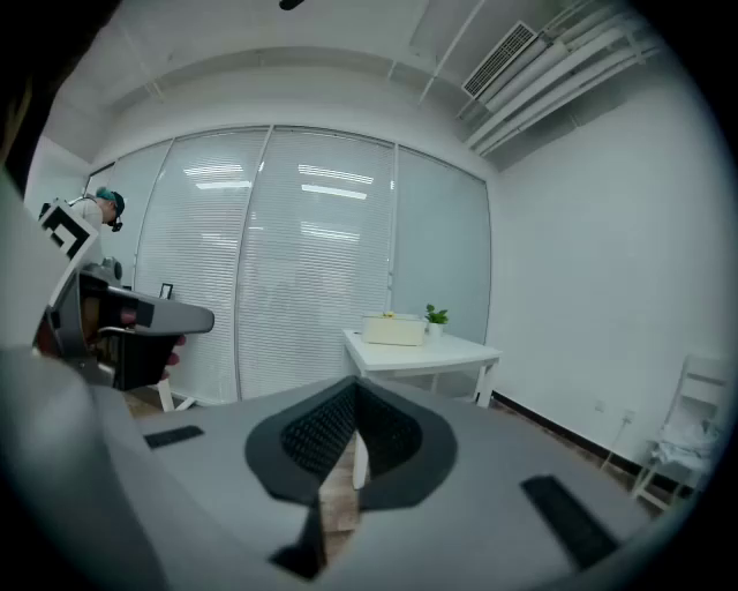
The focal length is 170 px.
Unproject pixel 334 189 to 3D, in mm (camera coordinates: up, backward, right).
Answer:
(776, -1172, -225)

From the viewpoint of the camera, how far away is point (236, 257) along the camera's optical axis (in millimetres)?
1004

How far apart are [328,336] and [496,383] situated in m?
1.728

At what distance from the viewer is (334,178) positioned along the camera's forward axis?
1.169m

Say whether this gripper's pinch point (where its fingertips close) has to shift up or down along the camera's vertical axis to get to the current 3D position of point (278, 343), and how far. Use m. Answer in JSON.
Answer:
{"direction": "down", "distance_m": 0.285}

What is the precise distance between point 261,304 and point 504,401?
2307 millimetres

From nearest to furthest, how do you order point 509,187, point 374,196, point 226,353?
point 226,353
point 374,196
point 509,187

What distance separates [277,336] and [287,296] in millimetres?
287

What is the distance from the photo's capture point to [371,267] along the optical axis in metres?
1.250

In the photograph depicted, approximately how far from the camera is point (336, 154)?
1.165 m

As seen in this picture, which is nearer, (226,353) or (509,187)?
(226,353)

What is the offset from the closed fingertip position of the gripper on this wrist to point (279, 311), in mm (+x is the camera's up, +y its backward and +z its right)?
(-61, -993, -569)

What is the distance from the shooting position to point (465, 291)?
146.2 cm

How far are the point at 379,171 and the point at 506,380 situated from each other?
7.370ft

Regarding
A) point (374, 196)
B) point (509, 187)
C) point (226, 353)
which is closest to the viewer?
point (226, 353)

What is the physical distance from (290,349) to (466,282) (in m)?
1.567

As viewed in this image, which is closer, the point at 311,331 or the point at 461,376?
the point at 311,331

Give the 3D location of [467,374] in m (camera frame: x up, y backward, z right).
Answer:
(-0.812, -1.519, 1.033)

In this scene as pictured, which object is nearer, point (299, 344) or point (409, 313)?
point (299, 344)

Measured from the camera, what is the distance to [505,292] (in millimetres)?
1478

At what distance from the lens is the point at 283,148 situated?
1059 millimetres

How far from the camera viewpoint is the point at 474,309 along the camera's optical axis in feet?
4.912

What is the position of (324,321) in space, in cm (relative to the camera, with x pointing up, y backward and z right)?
(-18.9, -117.5, -28.1)

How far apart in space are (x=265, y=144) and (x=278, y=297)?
4.004 ft

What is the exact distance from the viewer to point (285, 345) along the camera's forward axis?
1110 mm

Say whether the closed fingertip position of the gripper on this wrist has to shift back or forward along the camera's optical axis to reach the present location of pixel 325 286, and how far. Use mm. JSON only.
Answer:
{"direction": "forward", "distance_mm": 1067}

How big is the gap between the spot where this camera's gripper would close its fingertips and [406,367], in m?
0.586
